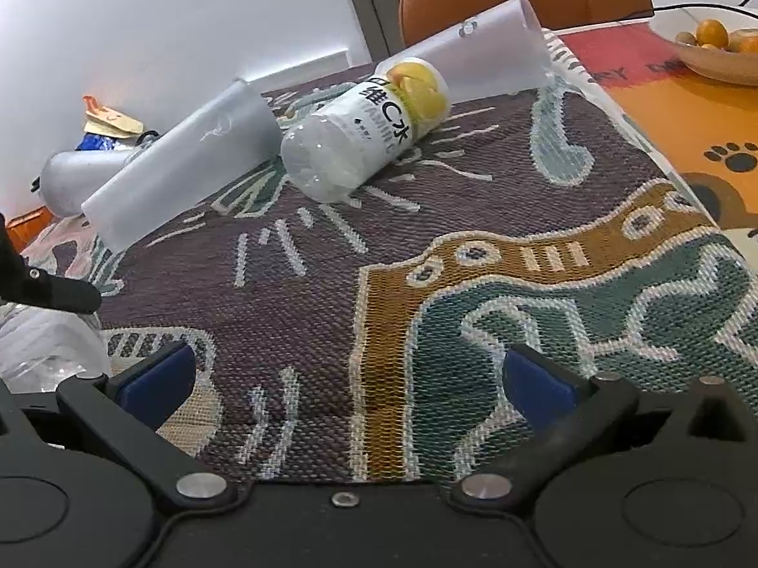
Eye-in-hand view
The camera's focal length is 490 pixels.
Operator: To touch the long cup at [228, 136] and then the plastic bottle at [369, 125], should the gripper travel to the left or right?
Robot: right
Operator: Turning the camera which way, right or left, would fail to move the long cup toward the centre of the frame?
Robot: right
